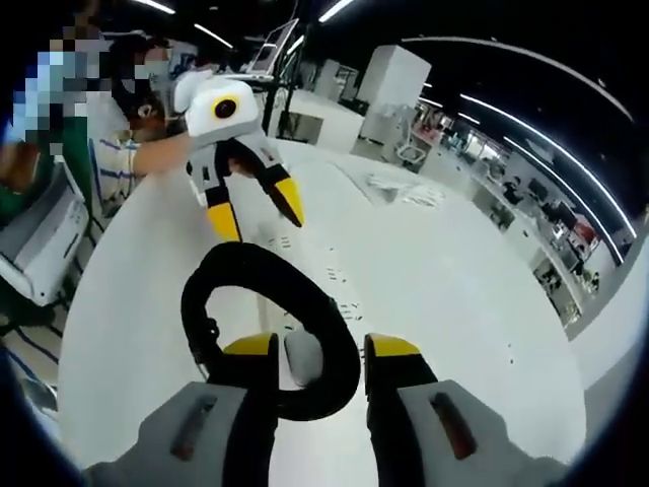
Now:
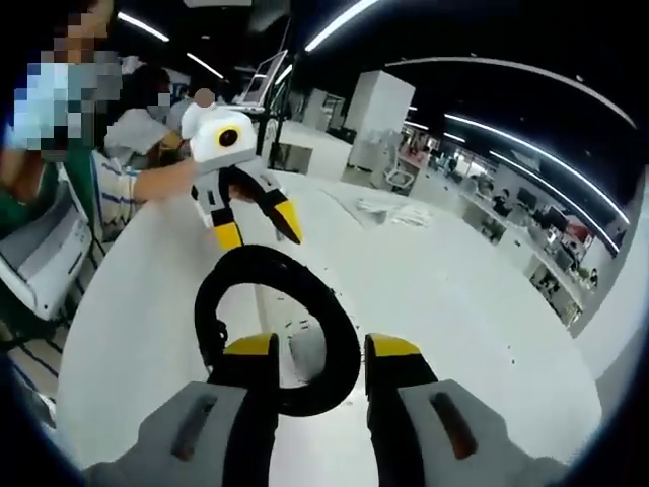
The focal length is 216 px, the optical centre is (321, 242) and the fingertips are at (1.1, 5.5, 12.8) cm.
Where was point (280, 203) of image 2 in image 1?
[281, 180]
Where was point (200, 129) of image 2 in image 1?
[195, 99]
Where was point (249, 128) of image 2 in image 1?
[250, 98]
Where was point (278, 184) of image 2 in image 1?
[280, 159]
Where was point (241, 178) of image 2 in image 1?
[241, 151]
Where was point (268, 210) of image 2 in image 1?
[268, 187]
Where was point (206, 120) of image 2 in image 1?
[202, 90]
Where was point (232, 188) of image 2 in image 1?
[233, 161]
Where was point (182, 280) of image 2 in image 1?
[176, 261]
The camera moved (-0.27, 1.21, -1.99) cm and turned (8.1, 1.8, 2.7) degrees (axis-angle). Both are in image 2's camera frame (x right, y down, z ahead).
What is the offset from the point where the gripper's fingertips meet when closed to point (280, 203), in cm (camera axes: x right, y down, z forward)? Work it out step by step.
Match in image 1: (281, 180)
Lens distortion: too large to triangulate
Depth by eye ~ 23.7 cm
Right of the camera ~ -4.6 cm
Down from the camera ~ -4.5 cm
Offset = (right, down, depth) - fingertips = (-4.6, -4.5, 23.7) - (1.1, 5.5, 12.8) = (-5.7, -10.0, 10.9) cm
Is that point where the fingertips would close? no
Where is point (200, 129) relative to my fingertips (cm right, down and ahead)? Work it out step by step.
Match in image 1: (195, 99)
Lens distortion: too large to triangulate
Depth by eye ~ 19.3 cm
Right of the camera ~ -13.9 cm
Down from the camera ~ -13.0 cm
Offset = (right, down, depth) - fingertips = (-13.9, -13.0, 19.3) - (1.1, 5.5, 12.8) = (-15.0, -18.5, 6.5) cm
Is that point where the fingertips would close? no
